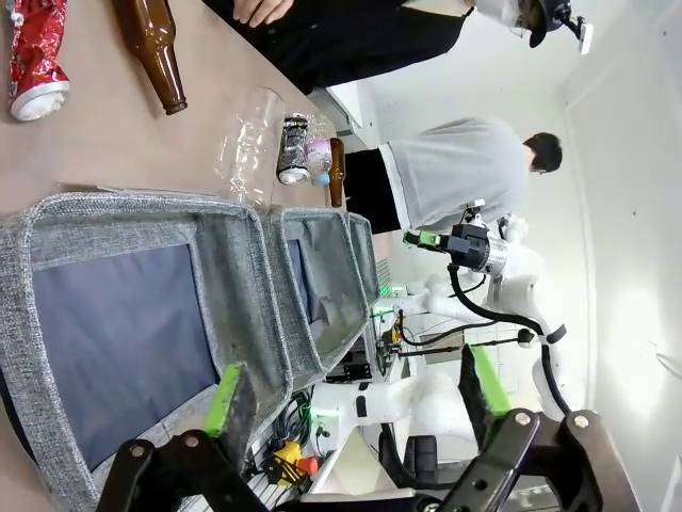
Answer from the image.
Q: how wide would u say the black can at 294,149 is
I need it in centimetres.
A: Around 4.9 centimetres
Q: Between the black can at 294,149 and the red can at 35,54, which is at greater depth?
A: The black can
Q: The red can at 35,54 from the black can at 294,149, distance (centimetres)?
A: Around 52.6 centimetres
